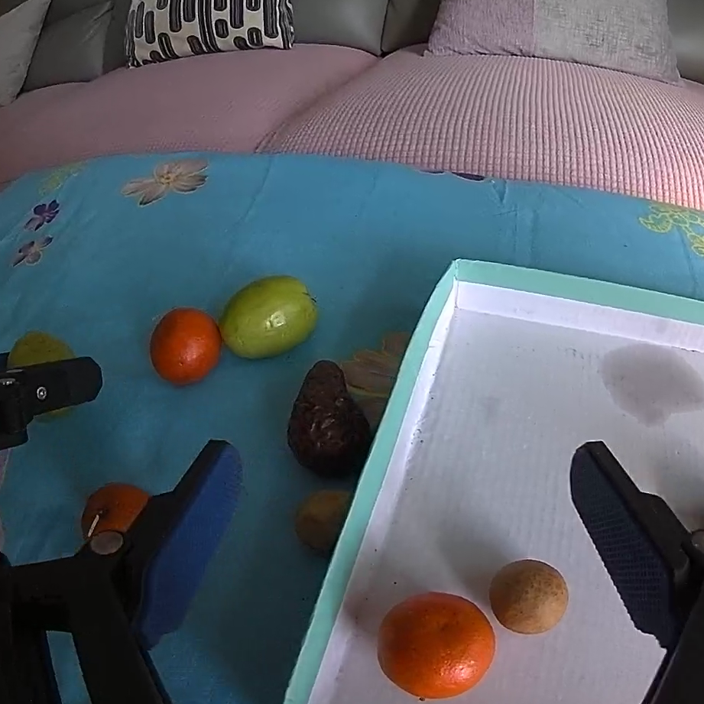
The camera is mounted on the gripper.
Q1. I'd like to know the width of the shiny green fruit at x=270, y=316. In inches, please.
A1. It's about 1.9 inches across.

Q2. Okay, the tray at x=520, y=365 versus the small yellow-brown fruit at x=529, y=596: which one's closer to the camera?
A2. The small yellow-brown fruit, it seems.

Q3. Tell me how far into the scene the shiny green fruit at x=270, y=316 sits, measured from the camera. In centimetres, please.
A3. That's 21.8 centimetres.

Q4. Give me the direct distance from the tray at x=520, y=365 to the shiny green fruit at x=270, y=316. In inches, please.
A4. They're about 4.8 inches apart.

